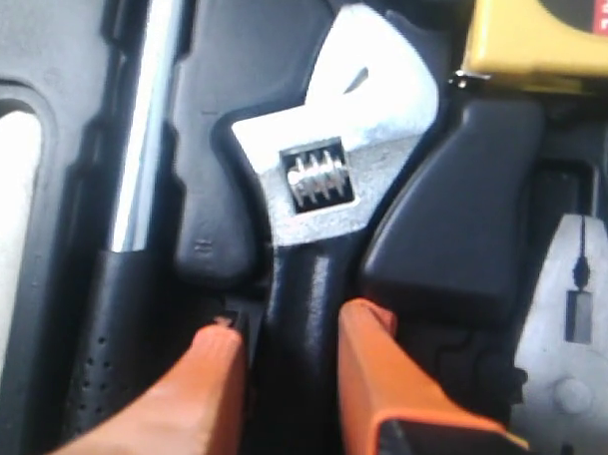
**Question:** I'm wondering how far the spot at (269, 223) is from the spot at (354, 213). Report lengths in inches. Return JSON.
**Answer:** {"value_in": 0.8}

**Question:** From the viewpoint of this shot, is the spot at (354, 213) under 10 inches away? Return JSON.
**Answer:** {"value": true}

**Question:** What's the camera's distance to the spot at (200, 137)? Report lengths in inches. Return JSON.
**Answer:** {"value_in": 4.9}

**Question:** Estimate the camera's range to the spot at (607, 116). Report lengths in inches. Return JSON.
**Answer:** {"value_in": 4.7}

